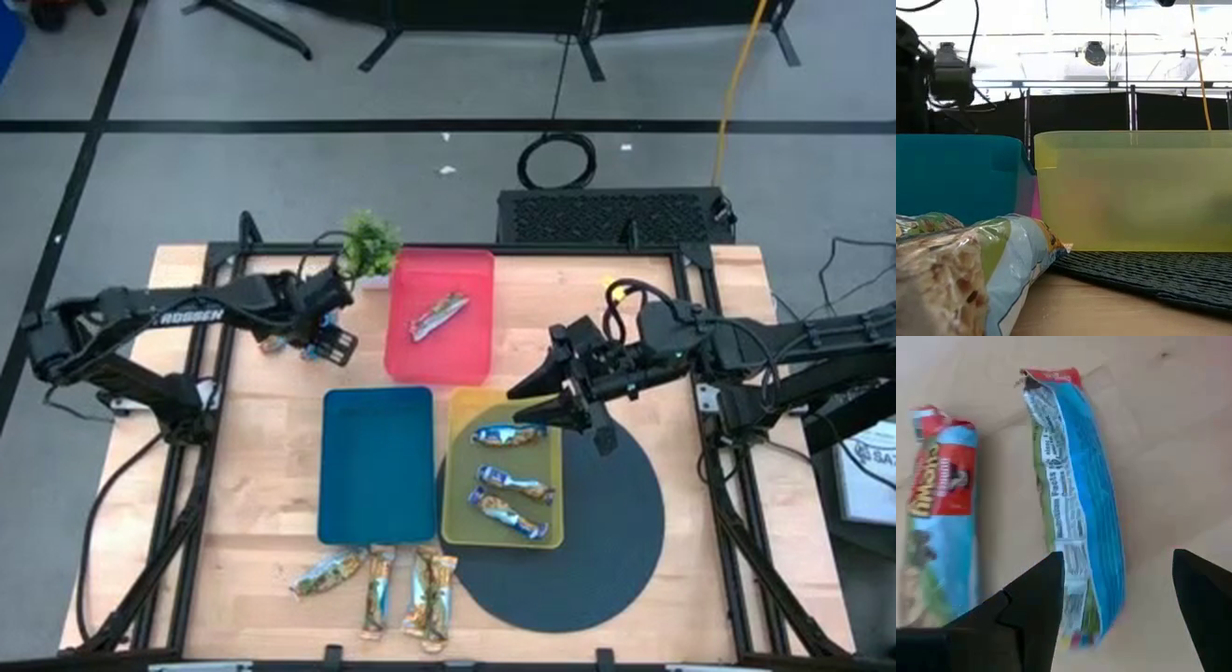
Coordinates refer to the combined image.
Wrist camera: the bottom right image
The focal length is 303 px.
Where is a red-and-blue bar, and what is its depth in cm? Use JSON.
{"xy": [937, 513], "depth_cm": 12.5}
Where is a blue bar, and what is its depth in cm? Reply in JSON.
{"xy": [1079, 523], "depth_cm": 12.1}
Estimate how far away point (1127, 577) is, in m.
0.141
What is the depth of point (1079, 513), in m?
0.120
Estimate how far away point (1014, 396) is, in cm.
14.4
